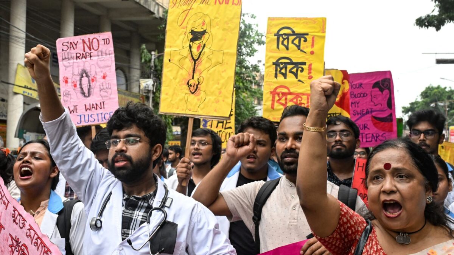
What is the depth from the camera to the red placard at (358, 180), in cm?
369.9
